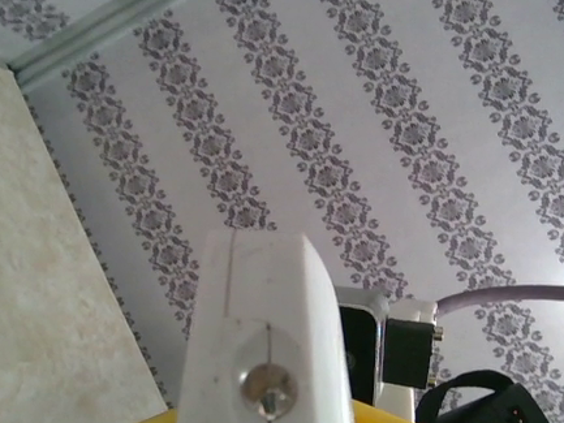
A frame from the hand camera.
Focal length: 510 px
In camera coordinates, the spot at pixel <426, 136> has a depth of 0.73 metres.
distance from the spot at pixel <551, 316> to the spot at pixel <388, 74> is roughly 0.41 metres
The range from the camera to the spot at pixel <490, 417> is 0.24 metres.
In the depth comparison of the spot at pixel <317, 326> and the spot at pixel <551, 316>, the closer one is the spot at pixel <317, 326>.
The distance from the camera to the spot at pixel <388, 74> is 0.74 metres.
